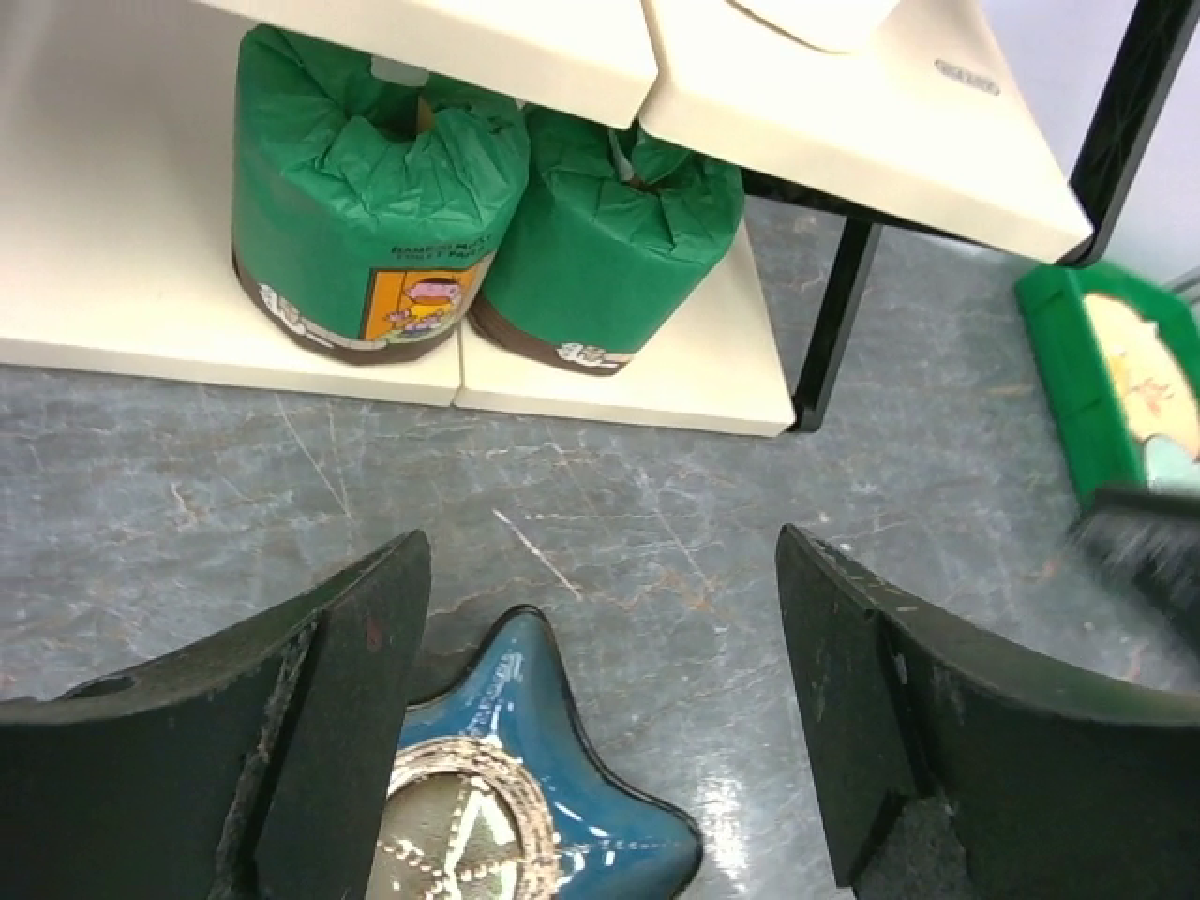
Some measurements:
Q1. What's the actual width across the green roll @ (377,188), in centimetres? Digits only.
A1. 11

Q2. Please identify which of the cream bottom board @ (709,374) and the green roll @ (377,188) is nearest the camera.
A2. green roll

